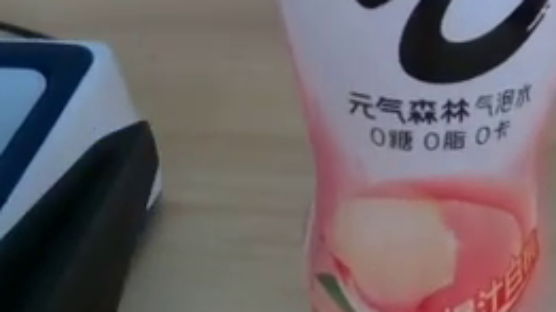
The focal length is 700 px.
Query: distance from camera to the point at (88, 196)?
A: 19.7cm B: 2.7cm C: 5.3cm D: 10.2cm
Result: D: 10.2cm
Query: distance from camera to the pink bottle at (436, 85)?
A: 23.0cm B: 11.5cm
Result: B: 11.5cm
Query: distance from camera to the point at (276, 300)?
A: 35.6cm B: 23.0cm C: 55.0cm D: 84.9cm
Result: B: 23.0cm
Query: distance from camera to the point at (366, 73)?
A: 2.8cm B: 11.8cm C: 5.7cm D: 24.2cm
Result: B: 11.8cm
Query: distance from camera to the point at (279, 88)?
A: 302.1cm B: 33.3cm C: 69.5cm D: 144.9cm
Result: B: 33.3cm
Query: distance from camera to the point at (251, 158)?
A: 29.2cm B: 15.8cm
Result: A: 29.2cm
